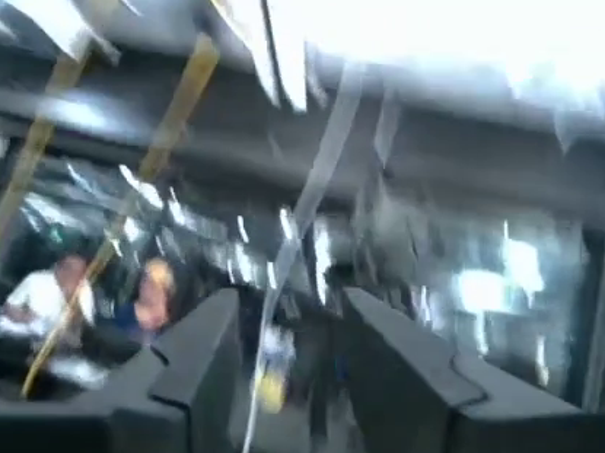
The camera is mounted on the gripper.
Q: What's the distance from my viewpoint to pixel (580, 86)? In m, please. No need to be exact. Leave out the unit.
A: 1.6
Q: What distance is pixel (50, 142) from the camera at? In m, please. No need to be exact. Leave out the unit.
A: 2.3
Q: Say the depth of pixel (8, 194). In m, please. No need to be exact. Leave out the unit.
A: 2.3
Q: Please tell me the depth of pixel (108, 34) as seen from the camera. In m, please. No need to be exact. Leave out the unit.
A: 2.1
